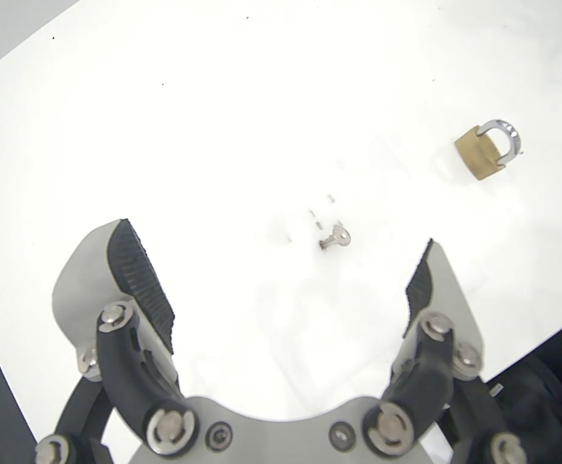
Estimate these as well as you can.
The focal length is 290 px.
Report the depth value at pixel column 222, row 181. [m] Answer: Approx. 0.30 metres
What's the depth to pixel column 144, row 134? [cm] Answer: Approx. 31 centimetres
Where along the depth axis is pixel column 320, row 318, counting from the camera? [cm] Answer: Approx. 27 centimetres
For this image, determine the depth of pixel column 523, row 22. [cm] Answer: Approx. 28 centimetres
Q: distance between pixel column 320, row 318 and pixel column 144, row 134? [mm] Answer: Approx. 264 millimetres
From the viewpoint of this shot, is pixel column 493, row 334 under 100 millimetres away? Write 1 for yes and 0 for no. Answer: 0
